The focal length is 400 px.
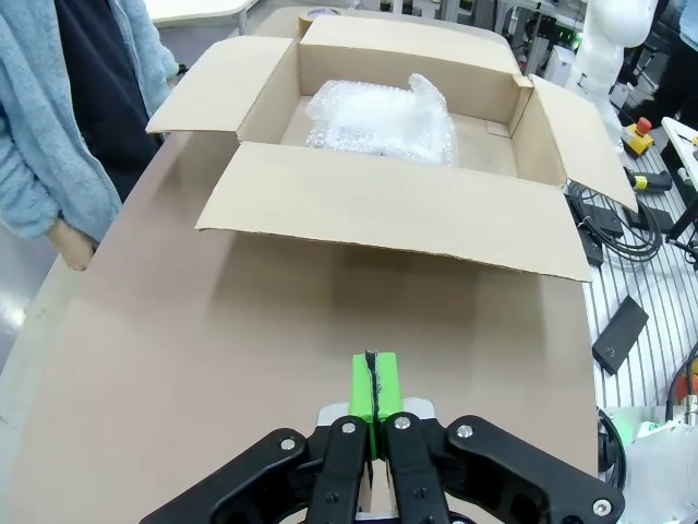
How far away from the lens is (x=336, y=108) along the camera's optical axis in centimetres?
47.1

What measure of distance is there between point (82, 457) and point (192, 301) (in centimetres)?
20.5

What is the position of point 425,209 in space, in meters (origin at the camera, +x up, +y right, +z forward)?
(0.048, 0.068, 0.330)

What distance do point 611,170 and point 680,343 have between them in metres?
0.407

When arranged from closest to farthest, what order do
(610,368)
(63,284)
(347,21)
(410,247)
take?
1. (410,247)
2. (610,368)
3. (347,21)
4. (63,284)

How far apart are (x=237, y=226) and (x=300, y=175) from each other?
83 millimetres

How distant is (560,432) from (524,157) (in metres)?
0.364

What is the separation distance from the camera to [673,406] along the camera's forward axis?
16.49 inches

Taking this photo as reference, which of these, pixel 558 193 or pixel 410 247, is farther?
pixel 558 193

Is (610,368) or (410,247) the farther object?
(610,368)

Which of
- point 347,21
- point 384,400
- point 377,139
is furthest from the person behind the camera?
point 347,21

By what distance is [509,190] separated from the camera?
14.06 inches

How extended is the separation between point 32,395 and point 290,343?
4.692 feet

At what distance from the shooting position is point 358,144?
0.443 metres

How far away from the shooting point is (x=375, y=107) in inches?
18.46

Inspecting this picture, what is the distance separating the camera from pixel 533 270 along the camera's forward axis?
11.51 inches

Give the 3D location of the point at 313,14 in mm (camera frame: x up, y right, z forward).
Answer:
(548, -71, 742)

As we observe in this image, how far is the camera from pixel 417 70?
540 mm

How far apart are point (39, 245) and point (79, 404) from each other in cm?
170.1

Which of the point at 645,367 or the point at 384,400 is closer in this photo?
the point at 384,400

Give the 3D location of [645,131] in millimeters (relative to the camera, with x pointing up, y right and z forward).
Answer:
(346, 771, 767)

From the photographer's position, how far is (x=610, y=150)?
0.428m

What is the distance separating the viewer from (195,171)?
1.651 ft
